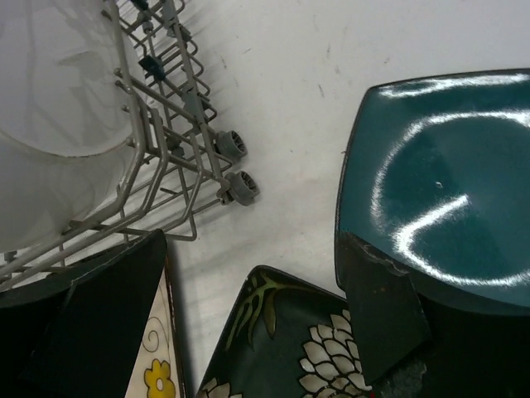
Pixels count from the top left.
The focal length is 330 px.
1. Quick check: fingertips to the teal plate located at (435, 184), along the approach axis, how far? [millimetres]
84mm
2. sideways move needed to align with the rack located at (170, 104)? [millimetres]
68mm left
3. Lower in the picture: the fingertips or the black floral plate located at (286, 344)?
the black floral plate located at (286, 344)
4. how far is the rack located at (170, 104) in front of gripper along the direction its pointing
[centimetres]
13.4cm
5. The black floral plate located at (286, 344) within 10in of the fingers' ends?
yep
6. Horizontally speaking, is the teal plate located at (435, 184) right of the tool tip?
yep
